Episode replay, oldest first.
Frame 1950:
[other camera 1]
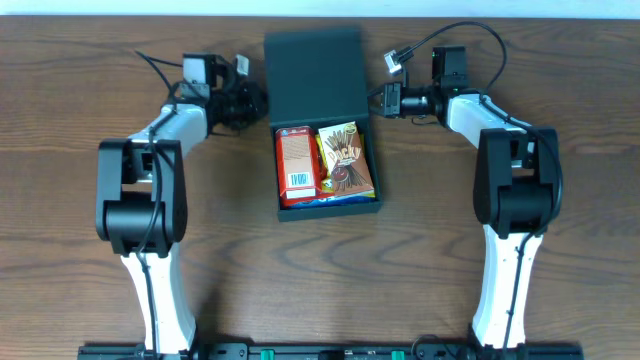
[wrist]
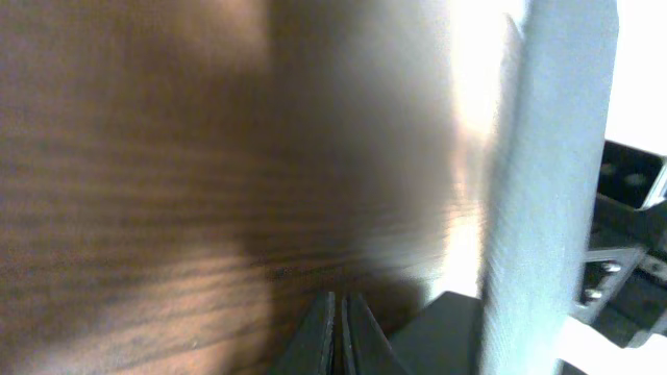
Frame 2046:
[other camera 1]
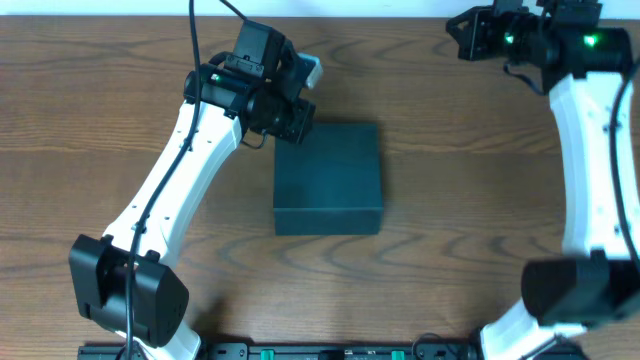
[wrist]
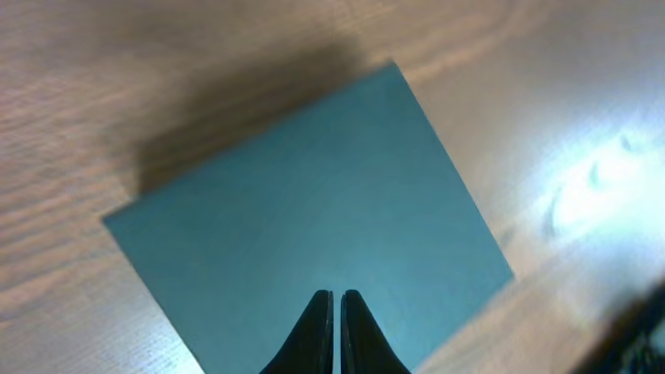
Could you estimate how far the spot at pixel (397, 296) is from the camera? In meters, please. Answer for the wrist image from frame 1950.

0.235

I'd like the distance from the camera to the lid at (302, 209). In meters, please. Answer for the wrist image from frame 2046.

0.205

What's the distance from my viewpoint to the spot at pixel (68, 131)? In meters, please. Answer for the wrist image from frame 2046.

0.239

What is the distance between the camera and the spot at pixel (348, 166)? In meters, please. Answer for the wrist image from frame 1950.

0.181

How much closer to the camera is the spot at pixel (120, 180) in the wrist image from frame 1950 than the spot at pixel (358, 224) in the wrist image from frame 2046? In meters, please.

0.122

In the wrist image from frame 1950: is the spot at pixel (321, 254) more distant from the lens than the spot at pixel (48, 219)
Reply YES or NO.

YES

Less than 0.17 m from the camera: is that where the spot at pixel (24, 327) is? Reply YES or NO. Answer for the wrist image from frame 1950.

YES

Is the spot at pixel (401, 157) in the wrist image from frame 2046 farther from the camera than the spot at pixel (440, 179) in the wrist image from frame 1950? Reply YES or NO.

NO

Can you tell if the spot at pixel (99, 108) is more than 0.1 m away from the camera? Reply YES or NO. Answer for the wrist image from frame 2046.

YES

